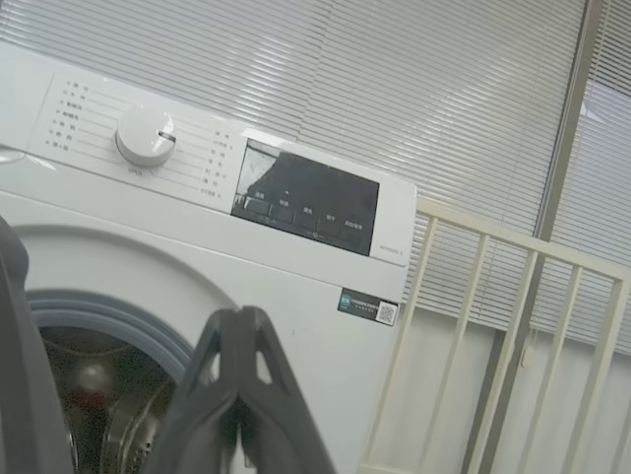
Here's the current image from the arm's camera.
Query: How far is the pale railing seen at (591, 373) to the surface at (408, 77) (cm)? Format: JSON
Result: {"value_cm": 119}
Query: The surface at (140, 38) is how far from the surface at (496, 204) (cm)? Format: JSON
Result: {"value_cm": 130}
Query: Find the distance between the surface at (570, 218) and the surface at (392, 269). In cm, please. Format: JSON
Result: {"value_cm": 159}
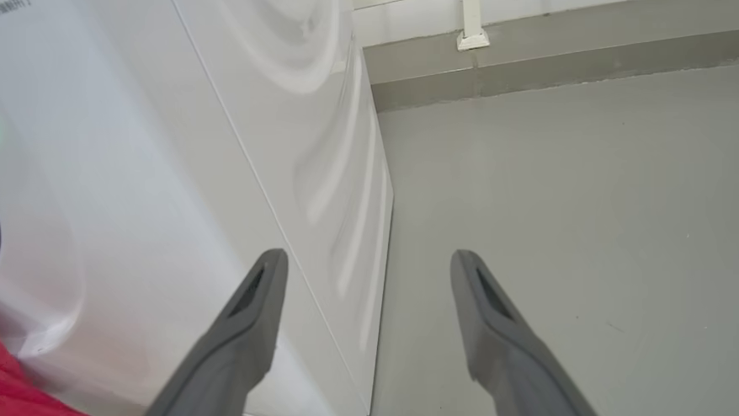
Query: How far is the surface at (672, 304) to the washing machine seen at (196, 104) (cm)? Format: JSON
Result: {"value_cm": 59}
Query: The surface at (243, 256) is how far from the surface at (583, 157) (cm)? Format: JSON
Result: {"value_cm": 72}
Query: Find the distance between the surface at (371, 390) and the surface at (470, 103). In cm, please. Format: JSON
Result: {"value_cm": 75}
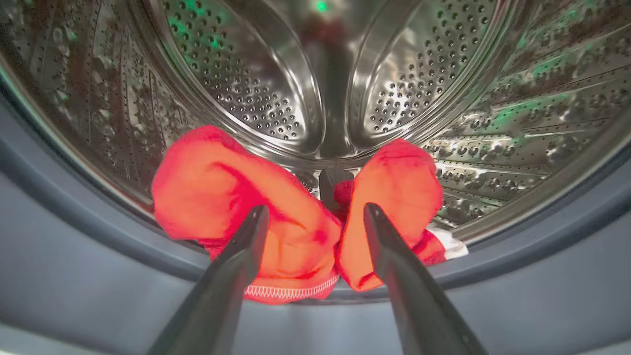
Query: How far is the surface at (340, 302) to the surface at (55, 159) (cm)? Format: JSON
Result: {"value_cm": 21}
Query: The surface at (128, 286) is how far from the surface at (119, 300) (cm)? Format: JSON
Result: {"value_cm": 1}
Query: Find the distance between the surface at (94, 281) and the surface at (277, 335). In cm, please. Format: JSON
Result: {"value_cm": 12}
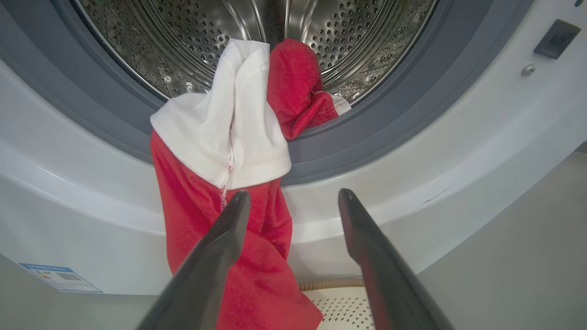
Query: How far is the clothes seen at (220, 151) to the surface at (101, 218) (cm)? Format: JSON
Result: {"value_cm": 16}
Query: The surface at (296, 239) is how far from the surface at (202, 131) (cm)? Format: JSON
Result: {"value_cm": 17}
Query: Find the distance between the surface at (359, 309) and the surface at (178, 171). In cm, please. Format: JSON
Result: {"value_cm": 39}
